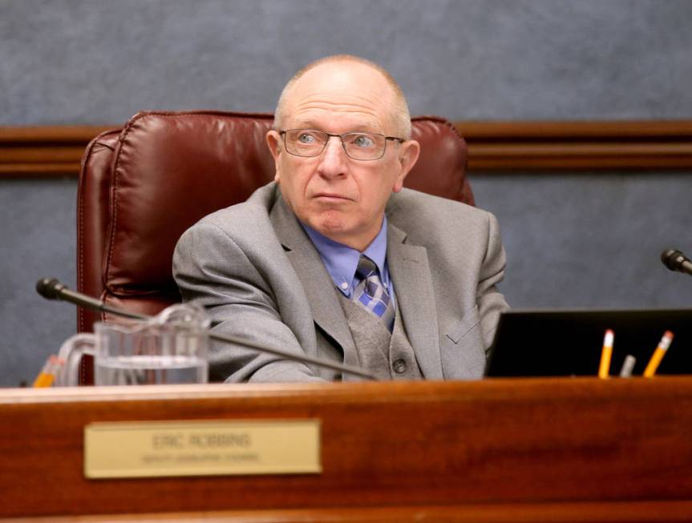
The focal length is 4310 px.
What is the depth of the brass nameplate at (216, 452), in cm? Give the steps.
Opposite edges: (83, 451), (321, 446)
Physical size across the line of sight ≈ 23.3 cm
Size in pixels = √((321 - 83)² + (451 - 446)²) = 238 px
Distance = focal length × physical size / size in pixels = 4310 × 23.3 / 238 = 421.9 cm
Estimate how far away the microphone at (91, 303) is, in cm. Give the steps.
Opposite edges: (35, 288), (146, 315)
Physical size across the line of sight ≈ 12.4 cm
Size in pixels = √((146 - 35)² + (315 - 288)²) = 114 px
Distance = focal length × physical size / size in pixels = 4310 × 12.4 / 114 = 468.8 cm
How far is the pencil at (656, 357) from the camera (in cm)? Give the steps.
Opposite edges: (670, 331), (646, 377)
Physical size across the line of sight ≈ 5.7 cm
Size in pixels = √((670 - 646)² + (377 - 331)²) = 52 px
Distance = focal length × physical size / size in pixels = 4310 × 5.7 / 52 = 472.4 cm
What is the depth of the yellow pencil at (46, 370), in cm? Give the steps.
Opposite edges: (55, 355), (34, 388)
Physical size across the line of sight ≈ 4.1 cm
Size in pixels = √((55 - 34)² + (388 - 355)²) = 39 px
Distance = focal length × physical size / size in pixels = 4310 × 4.1 / 39 = 453.1 cm
